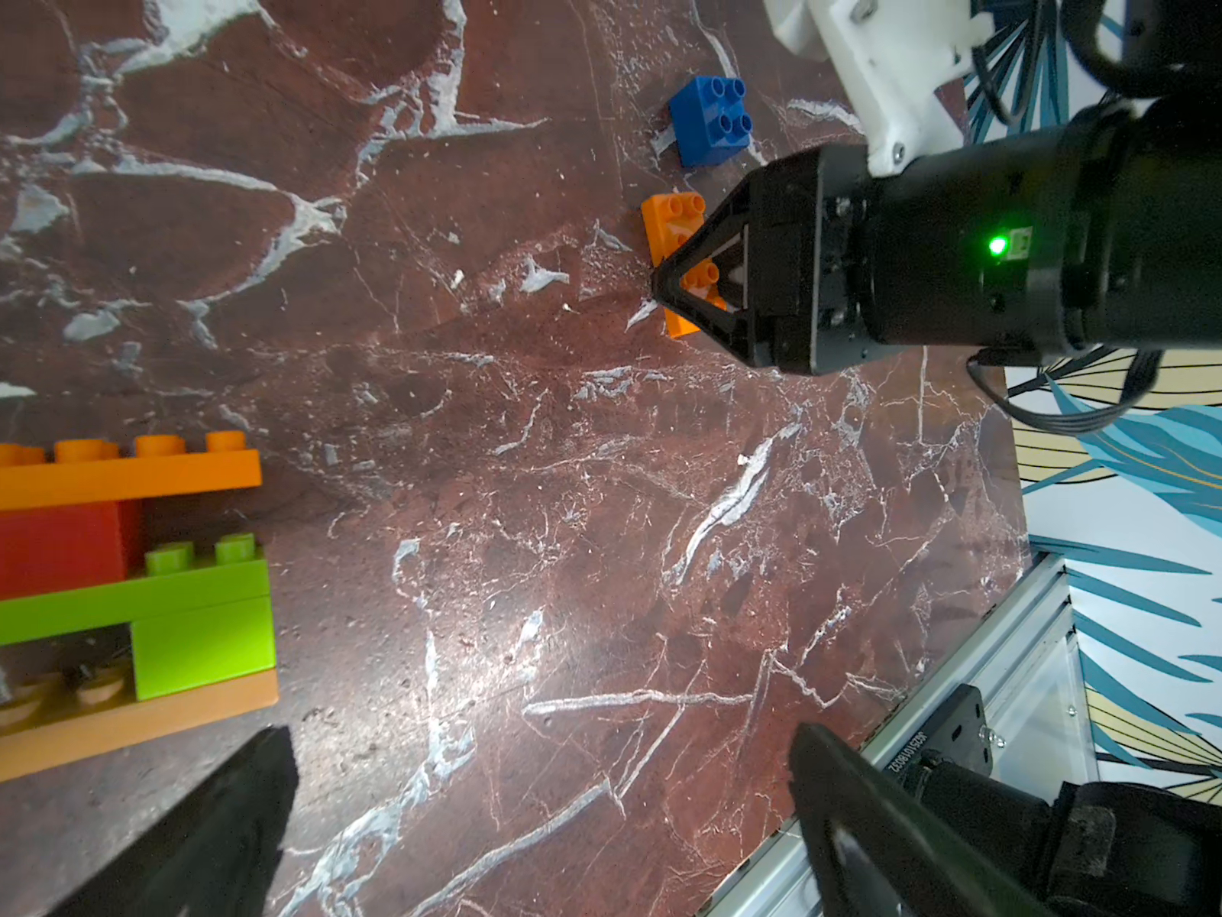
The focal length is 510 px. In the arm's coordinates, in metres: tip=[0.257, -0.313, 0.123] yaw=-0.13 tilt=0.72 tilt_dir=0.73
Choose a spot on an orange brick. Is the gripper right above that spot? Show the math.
Orange brick: at (10, 475)
Where the gripper would land: (393, 616)
Error right in the image ≈ -0.097 m
Error up in the image ≈ 0.048 m
Image right, in the arm's axes = (cos(yaw), sin(yaw)) = (cos(-0.13), sin(-0.13)) = (0.992, -0.130)
Image up, in the arm's axes = (-sin(yaw), cos(yaw)) = (0.130, 0.992)
Move = error right × image right + error up × image up = -0.097 × (0.992, -0.130) + 0.048 × (0.130, 0.992) = (-0.090, 0.060) m
Target = tip + move = (0.257, -0.313) + (-0.090, 0.060) = (0.167, -0.253) m
Length of the move = √((-0.090)² + 0.060²) = 0.108 m
Lined up (within 0.02 m)? 0.108 ≥ 0.02, so no
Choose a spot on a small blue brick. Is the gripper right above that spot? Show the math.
Small blue brick: at (712, 122)
Where the gripper would land: (393, 616)
Error right in the image ≈ 0.148 m
Error up in the image ≈ 0.213 m
Image right, in the arm's axes = (cos(yaw), sin(yaw)) = (cos(-0.13), sin(-0.13)) = (0.992, -0.130)
Image up, in the arm's axes = (-sin(yaw), cos(yaw)) = (0.130, 0.992)
Move = error right × image right + error up × image up = 0.148 × (0.992, -0.130) + 0.213 × (0.130, 0.992) = (0.175, 0.192) m
Target = tip + move = (0.257, -0.313) + (0.175, 0.192) = (0.432, -0.121) m
Length of the move = √(0.175² + 0.192²) = 0.260 m
Lined up (within 0.02 m)? 0.260 ≥ 0.02, so no
